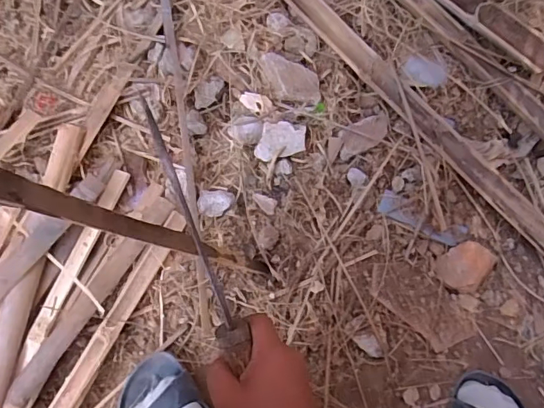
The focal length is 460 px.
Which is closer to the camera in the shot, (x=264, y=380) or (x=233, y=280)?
(x=264, y=380)

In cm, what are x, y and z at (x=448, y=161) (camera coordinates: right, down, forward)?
(26.4, -6.4, 67.8)

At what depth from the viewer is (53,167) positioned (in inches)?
26.59

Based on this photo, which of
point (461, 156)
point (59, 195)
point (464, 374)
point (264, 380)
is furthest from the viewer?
point (461, 156)

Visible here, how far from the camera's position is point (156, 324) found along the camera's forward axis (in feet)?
2.135

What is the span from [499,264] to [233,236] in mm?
391

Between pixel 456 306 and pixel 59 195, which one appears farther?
pixel 456 306

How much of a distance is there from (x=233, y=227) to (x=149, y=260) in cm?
12.8

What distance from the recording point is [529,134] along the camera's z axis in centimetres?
70.7

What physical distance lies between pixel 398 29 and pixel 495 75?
0.172 metres

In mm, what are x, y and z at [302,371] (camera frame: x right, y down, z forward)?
(27, 146, 403)

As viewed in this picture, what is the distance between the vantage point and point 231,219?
698 millimetres

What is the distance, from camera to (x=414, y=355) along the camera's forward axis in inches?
24.83

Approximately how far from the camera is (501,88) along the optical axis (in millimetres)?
693

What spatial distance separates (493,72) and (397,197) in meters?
0.252

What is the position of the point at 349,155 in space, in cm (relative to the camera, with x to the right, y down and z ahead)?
(11.8, -7.4, 69.7)

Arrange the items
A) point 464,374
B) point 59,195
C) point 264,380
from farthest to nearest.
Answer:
1. point 464,374
2. point 264,380
3. point 59,195

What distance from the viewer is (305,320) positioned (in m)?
0.637

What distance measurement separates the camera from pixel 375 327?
24.77 inches

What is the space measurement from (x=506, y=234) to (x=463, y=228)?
0.075 meters

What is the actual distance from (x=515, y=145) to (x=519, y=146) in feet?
0.033

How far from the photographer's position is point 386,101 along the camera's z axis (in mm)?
714

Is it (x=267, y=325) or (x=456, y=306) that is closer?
(x=267, y=325)
